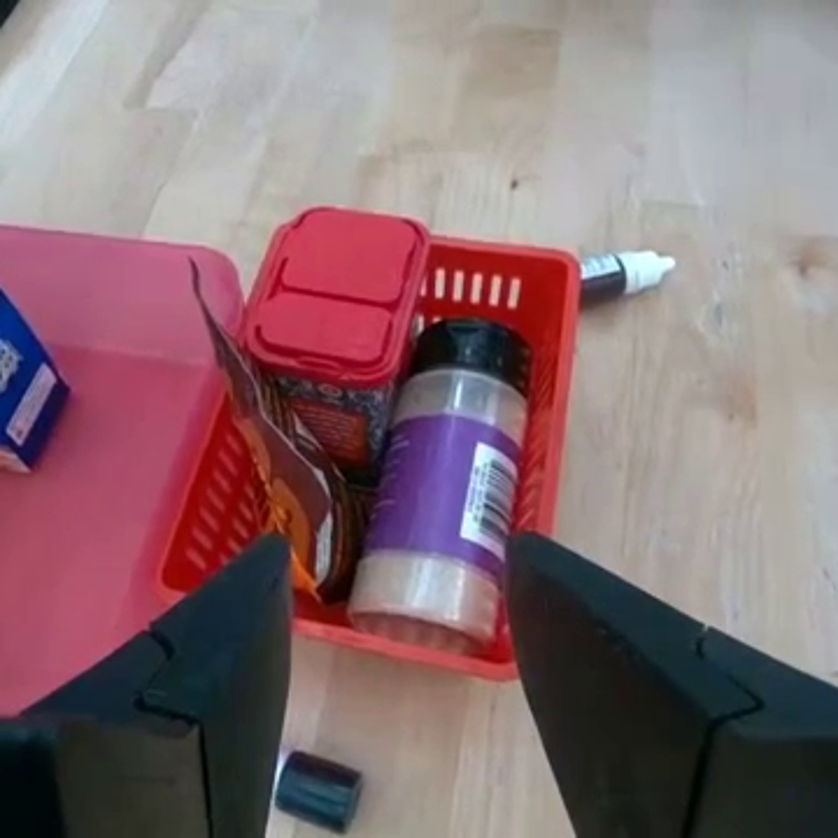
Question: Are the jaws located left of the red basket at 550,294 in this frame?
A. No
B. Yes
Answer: B. Yes

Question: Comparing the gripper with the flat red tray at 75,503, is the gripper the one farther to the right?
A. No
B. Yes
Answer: B. Yes

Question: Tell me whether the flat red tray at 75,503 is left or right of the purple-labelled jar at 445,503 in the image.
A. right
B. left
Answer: B. left

